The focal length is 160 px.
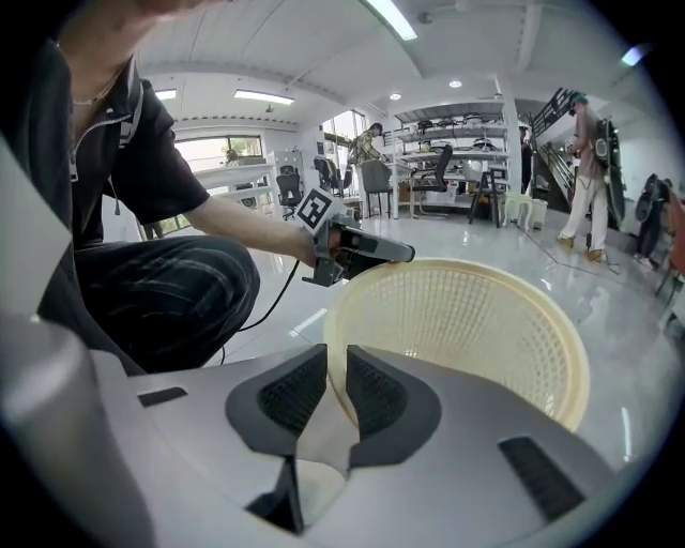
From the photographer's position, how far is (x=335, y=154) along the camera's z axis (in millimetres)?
5992

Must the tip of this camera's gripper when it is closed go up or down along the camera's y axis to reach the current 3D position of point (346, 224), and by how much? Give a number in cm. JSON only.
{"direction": "up", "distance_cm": 12.1}

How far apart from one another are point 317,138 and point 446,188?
198.89 inches

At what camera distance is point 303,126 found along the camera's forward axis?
13.196ft

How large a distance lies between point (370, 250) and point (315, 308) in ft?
1.549

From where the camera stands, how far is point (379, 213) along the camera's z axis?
285.0 cm

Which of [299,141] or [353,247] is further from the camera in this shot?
[299,141]

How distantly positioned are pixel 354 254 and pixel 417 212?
293.6cm

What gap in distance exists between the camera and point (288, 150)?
13.899ft

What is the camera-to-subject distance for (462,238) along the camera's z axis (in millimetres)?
1197

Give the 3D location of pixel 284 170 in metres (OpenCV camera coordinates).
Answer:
(-1.202, -2.121, 3.131)

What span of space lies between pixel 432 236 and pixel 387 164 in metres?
1.264

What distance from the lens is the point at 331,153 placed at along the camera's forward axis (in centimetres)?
584.7

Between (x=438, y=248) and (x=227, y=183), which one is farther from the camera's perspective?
(x=227, y=183)

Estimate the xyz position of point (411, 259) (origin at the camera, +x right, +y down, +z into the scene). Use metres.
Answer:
(0.096, -0.011, 0.204)

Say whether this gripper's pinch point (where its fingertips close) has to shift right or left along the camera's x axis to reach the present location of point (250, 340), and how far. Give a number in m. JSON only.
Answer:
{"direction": "left", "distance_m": 0.290}

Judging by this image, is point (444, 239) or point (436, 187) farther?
point (436, 187)

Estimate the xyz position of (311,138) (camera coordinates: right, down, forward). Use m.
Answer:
(-0.934, -4.433, 4.653)

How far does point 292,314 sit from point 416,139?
140.27 inches

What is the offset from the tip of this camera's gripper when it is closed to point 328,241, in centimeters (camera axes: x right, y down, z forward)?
(-0.9, -9.1, 12.2)

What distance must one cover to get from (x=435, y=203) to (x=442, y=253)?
6.834ft

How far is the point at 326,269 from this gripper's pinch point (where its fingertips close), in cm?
16.1

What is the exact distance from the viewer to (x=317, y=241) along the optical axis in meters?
0.240

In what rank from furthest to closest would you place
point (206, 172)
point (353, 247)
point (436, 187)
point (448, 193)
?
1. point (448, 193)
2. point (436, 187)
3. point (206, 172)
4. point (353, 247)

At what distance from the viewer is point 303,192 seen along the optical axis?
14.842 ft

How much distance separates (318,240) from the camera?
0.776 feet

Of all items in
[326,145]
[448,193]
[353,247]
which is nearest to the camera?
[353,247]
